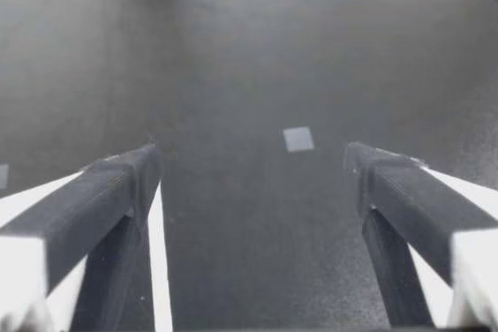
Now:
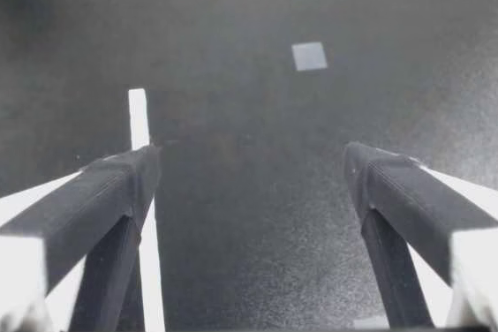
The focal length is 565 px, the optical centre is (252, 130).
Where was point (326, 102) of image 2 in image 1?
[312, 177]
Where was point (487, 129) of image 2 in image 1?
hidden
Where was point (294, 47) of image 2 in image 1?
[285, 131]
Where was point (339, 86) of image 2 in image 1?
[323, 164]
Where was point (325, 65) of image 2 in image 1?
[312, 147]
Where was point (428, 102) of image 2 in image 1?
hidden
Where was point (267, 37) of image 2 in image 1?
[262, 124]
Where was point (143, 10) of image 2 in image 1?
[158, 104]
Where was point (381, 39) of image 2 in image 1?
[357, 123]
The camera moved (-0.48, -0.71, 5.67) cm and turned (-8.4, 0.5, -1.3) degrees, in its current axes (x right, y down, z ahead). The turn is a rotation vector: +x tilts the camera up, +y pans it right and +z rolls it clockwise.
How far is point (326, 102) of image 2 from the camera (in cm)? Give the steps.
Same point in image 1: (312, 177)
Lens distortion: small
With the camera's turn undone = (312, 177) rotated by (8.4, -0.5, 1.3) degrees = (307, 95)
Disparity in x = 307 - 326 = -19 px
Pixels from centre = 307 - 252 = 55 px
Depth = (focal length × move right - pixels from centre × move ahead) / disparity = (565 × (-0.48) - 55 × 5.67) / (-19) = (-271.2 - 311.85) / (-19) = -583.05 / (-19) = 30.7 cm
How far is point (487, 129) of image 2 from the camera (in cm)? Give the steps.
Same point in image 1: hidden, so can't triangulate
Depth ≈ 30.3 cm
